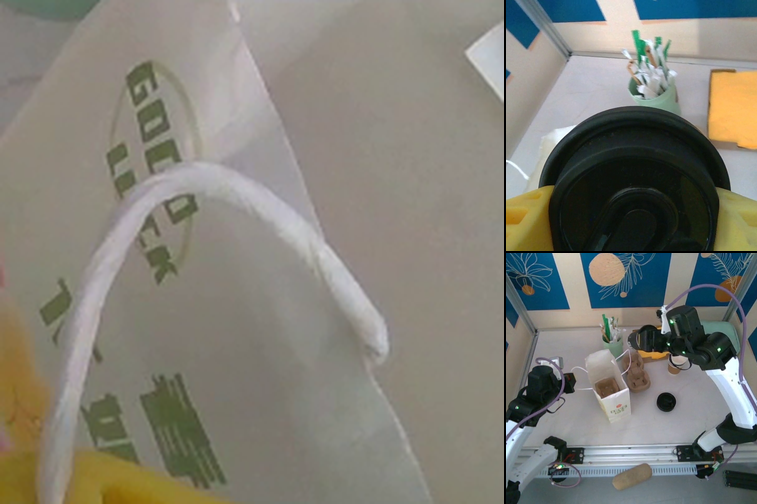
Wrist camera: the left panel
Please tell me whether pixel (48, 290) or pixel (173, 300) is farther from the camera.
pixel (48, 290)
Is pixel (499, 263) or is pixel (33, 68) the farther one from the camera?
pixel (33, 68)
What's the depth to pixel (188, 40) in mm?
159
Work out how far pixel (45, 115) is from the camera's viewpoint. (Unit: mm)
196
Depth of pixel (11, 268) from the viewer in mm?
220
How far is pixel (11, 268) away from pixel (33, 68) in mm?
242
